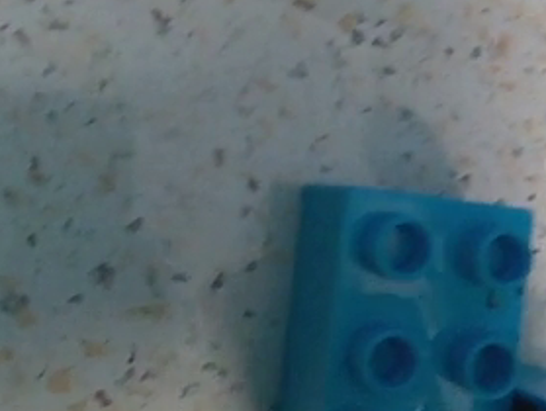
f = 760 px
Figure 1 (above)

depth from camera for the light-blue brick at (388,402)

Roughly 11.3 cm.

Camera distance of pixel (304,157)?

Roughly 12.8 cm.

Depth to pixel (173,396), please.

Roughly 12.3 cm.

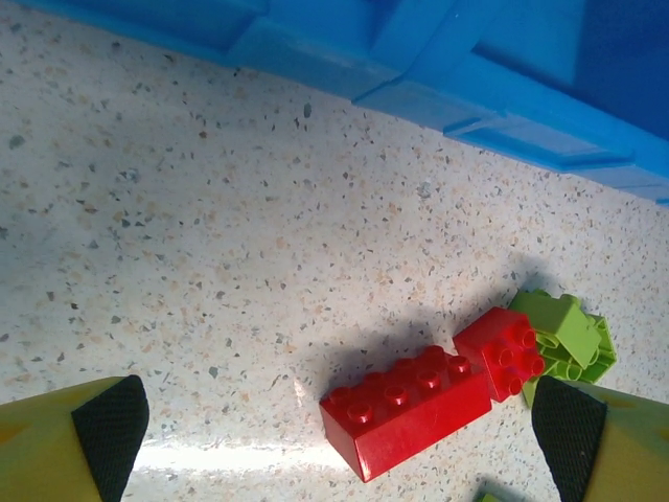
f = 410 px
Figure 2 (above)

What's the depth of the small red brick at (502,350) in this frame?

Roughly 18.1 cm.

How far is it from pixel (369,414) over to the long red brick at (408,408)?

Roughly 1.5 cm.

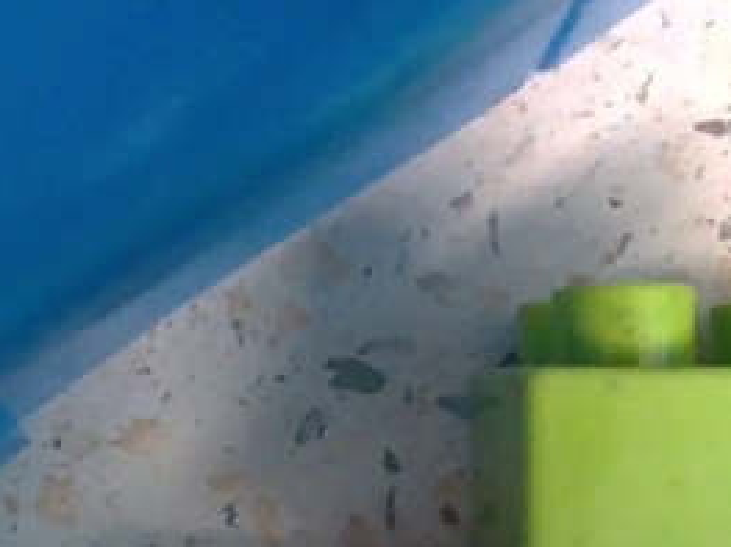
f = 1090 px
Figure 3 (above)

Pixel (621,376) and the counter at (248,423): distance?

Roughly 4.1 cm.

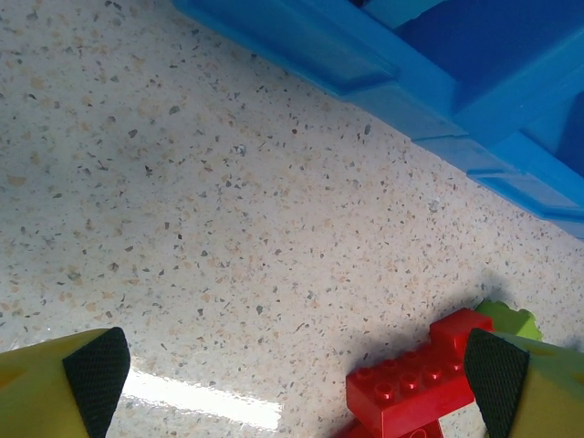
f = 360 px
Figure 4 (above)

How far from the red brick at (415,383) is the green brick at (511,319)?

Roughly 8.0 cm.

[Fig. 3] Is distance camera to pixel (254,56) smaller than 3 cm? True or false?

False.

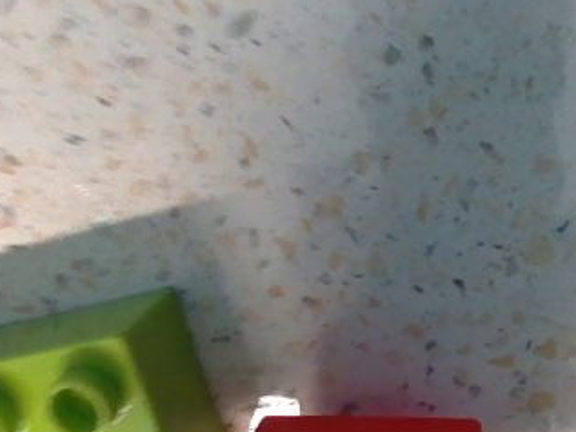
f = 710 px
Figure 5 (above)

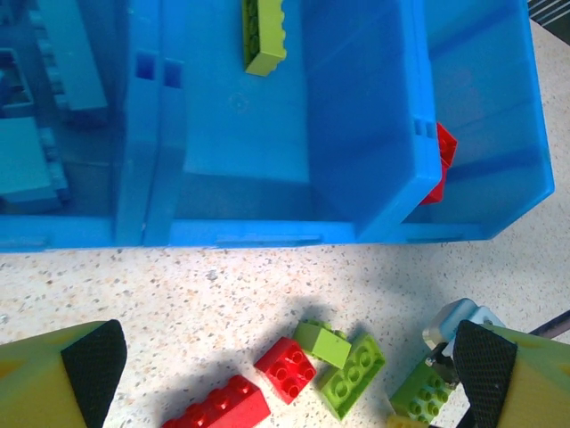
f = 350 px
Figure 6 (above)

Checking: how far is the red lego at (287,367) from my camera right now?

Roughly 24.5 cm.

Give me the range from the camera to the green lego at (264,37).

Roughly 25.7 cm.

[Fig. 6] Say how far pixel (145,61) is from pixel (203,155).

Roughly 12.3 cm.

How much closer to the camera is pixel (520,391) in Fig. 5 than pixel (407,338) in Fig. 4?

10.9 cm.

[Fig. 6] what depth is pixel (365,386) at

Roughly 27.8 cm.

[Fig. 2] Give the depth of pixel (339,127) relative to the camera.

Roughly 16.5 cm.

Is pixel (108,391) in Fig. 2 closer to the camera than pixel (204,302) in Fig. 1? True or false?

True.

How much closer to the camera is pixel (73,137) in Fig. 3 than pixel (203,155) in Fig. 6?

21.3 cm.

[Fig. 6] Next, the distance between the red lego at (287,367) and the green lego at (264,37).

Roughly 24.1 cm.

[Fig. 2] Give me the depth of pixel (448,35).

Roughly 9.8 cm.

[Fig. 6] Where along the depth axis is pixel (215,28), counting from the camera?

Roughly 27.3 cm.

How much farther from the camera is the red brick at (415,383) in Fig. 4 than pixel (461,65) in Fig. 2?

6.2 cm.

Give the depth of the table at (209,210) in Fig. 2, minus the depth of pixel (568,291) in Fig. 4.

-13.1 cm.

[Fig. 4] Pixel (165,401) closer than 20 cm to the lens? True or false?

True.

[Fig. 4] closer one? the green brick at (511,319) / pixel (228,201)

Pixel (228,201).

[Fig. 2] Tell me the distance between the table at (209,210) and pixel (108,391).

Roughly 7.8 cm.

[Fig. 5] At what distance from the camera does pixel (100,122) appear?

Roughly 10.8 cm.

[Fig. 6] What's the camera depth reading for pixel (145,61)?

Roughly 13.2 cm.

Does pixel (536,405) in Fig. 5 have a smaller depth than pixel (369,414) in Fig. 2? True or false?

True.

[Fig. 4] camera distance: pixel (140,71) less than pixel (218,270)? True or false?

True.

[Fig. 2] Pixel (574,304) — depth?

Roughly 18.8 cm.

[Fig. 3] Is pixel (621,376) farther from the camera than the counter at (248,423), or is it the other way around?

The counter at (248,423).

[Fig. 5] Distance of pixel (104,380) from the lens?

Roughly 9.4 cm.

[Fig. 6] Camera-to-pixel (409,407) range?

Roughly 28.3 cm.

